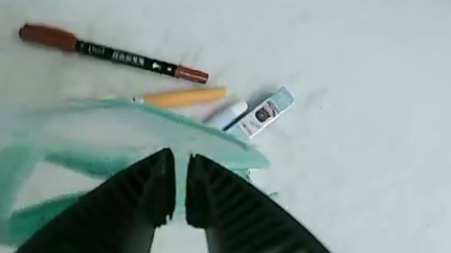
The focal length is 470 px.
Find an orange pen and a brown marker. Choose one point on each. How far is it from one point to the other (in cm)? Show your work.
Orange pen: at (184, 97), depth ~ 35.2 cm
Brown marker: at (113, 55), depth ~ 34.7 cm
Offset across the image ~ 6.1 cm
Depth offset = 35.2 - 34.7 = 0.5 cm
Total distance = sqrt(offset across the image**2 + depth offset**2) = sqrt(6.1**2 + 0.5**2) = 6.1 cm
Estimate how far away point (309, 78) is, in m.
0.384
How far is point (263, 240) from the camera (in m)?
0.097
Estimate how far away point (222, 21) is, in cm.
38.4
